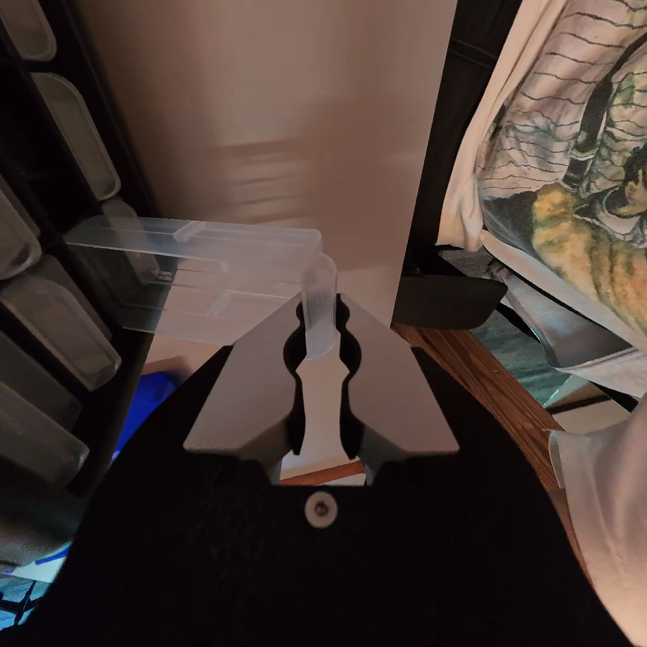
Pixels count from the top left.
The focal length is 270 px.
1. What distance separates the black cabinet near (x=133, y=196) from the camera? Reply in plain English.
Around 19.1 centimeters.
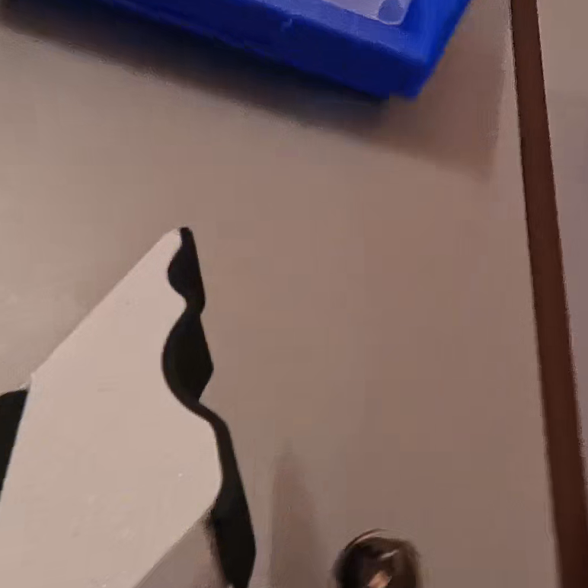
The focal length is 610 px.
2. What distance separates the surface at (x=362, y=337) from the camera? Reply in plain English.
Around 26.5 centimeters.
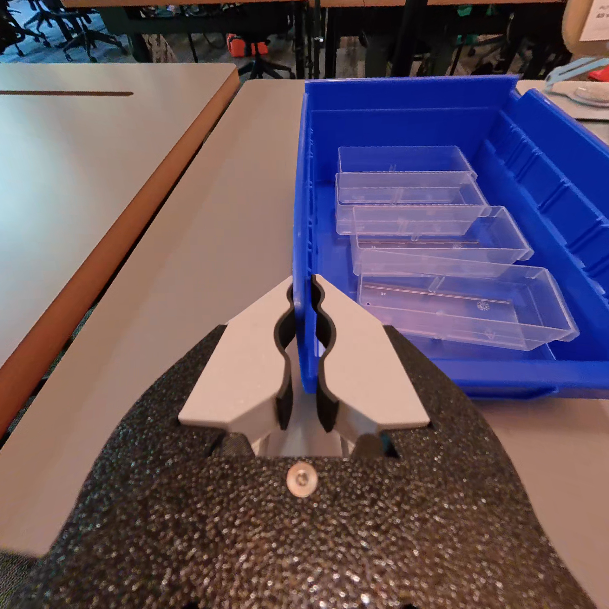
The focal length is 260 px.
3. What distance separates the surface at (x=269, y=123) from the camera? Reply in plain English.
Around 43.9 centimeters.
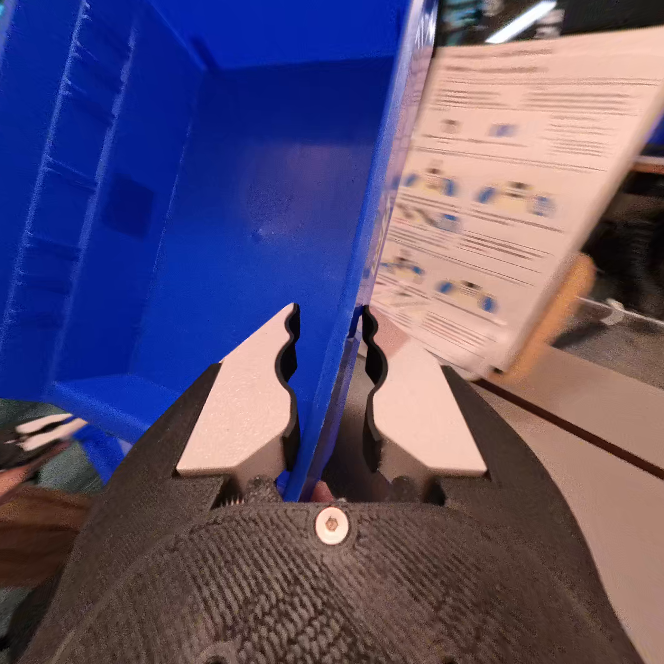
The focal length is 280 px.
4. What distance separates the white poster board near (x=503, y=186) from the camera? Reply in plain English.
Around 40.6 centimeters.
